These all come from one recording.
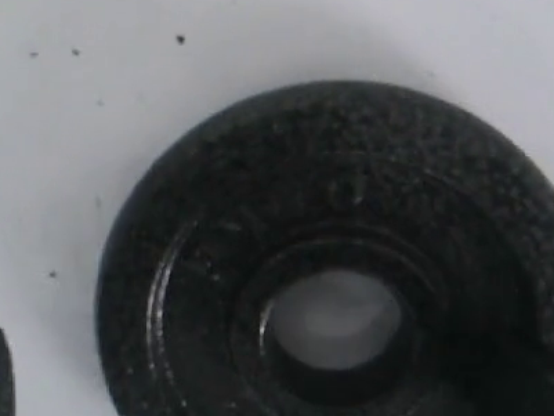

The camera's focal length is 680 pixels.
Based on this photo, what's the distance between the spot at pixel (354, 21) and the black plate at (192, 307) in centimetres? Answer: about 5.9 centimetres
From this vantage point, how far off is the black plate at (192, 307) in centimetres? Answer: about 12.2 centimetres
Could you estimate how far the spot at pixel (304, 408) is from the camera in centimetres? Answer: about 12.7 centimetres
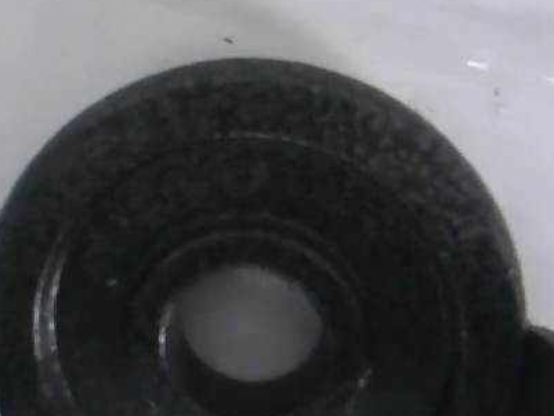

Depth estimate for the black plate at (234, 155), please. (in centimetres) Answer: about 10.0 centimetres
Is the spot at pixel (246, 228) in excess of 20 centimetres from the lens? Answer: nope
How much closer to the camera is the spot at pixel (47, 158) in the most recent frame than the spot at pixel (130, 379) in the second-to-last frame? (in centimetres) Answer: 2.3 centimetres
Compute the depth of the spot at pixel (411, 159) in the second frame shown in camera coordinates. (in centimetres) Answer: about 10.0 centimetres
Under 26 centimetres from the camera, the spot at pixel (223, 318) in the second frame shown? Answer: yep
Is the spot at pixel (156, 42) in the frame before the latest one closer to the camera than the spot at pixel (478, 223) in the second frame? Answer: nope
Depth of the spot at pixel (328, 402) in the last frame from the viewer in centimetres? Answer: about 10.9 centimetres
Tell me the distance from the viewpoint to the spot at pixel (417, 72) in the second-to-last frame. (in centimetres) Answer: about 12.5 centimetres
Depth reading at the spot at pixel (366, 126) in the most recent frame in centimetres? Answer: about 9.9 centimetres
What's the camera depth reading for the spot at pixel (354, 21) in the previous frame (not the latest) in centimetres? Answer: about 12.3 centimetres
